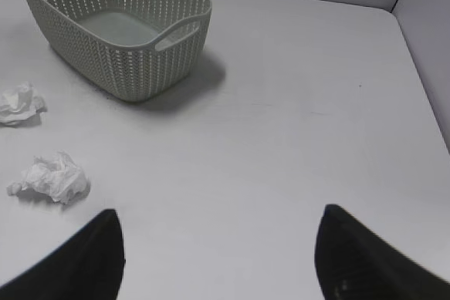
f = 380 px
Input: In 3D, how far are the fingertips from the basket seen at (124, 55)? A rough figure will do.
Output: 30 centimetres.
